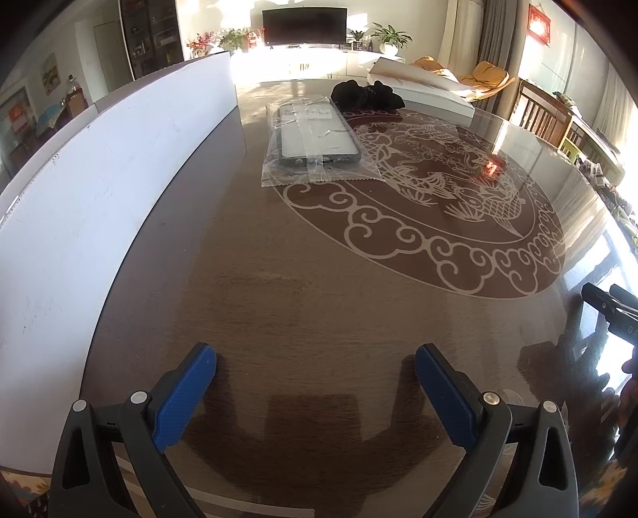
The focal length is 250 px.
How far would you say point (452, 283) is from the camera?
13.6 cm

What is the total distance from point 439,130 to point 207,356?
0.37m

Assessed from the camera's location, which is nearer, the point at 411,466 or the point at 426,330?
the point at 411,466

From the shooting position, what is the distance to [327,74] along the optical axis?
6.506ft

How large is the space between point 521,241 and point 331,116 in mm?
241

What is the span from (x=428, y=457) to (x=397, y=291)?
0.09 meters

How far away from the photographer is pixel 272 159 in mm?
203

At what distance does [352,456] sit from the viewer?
8.9 cm

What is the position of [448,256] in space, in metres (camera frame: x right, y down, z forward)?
(0.092, -0.013, 0.147)

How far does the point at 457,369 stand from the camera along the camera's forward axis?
0.11m

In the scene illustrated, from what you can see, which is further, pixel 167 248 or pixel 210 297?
pixel 167 248

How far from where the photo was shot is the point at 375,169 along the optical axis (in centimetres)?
19.0

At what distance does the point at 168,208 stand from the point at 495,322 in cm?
25.7

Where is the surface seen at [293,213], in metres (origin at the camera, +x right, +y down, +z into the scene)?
(-0.013, -0.044, 0.167)

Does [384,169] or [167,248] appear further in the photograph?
[384,169]

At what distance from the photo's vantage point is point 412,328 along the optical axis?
12.2cm

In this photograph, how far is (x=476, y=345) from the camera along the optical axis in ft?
0.38
